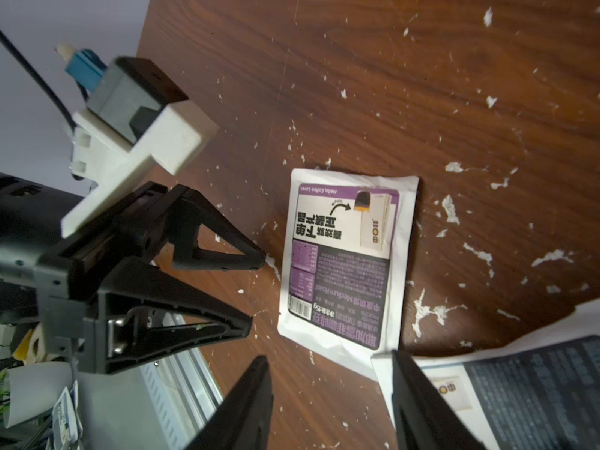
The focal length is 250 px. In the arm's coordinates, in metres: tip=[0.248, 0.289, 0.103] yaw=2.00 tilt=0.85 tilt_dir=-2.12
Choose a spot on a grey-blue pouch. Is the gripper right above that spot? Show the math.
Grey-blue pouch: at (535, 390)
Where the gripper would land: (385, 335)
Offset right in the picture ~ 0.071 m
Offset up in the picture ~ -0.014 m
Picture right, in the arm's axes = (cos(yaw), sin(yaw)) = (cos(2.00), sin(2.00)) = (-0.416, 0.909)
Picture up, in the arm's axes = (-sin(yaw), cos(yaw)) = (-0.909, -0.416)
Move = offset right * picture right + offset up * picture up = 0.071 * (-0.416, 0.909) + (-0.014) * (-0.909, -0.416) = (-0.017, 0.070) m
New position = tip + move = (0.248, 0.289) + (-0.017, 0.070) = (0.231, 0.359) m
Length of the move = sqrt((-0.017)**2 + 0.070**2) = 0.072 m
Lined up (within 0.02 m)? 0.072 >= 0.02, so no
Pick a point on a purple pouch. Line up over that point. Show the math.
Purple pouch: at (344, 265)
Where the gripper would land: (385, 335)
Offset right in the picture ~ -0.027 m
Offset up in the picture ~ 0.042 m
Picture right, in the arm's axes = (cos(yaw), sin(yaw)) = (cos(2.00), sin(2.00)) = (-0.416, 0.909)
Picture up, in the arm's axes = (-sin(yaw), cos(yaw)) = (-0.909, -0.416)
Move = offset right * picture right + offset up * picture up = -0.027 * (-0.416, 0.909) + 0.042 * (-0.909, -0.416) = (-0.027, -0.042) m
New position = tip + move = (0.248, 0.289) + (-0.027, -0.042) = (0.221, 0.247) m
Length of the move = sqrt((-0.027)**2 + (-0.042)**2) = 0.050 m
Lined up to begin with (within 0.02 m)? 0.050 >= 0.02, so no
